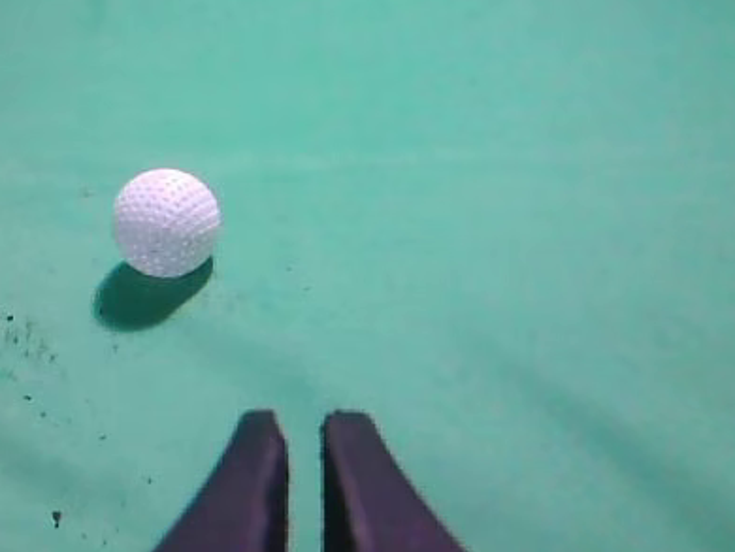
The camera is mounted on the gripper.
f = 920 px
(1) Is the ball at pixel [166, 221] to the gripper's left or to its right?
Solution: Going by the photo, left.
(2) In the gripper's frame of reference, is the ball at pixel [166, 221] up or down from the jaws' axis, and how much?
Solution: It's 6.7 centimetres down in the gripper's frame.
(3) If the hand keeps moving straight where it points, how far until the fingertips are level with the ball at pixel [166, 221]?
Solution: Close to 20.0 centimetres.
